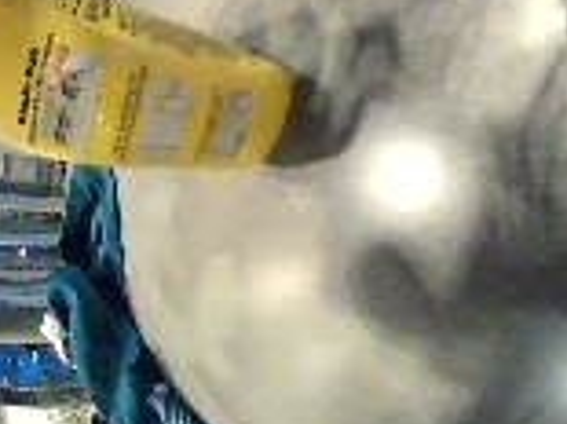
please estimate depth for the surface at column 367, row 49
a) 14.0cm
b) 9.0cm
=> b)
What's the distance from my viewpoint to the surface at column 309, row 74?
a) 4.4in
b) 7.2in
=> a)
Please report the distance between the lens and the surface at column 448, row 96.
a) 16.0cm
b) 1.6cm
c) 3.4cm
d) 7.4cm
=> d)
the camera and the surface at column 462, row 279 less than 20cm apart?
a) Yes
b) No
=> a)
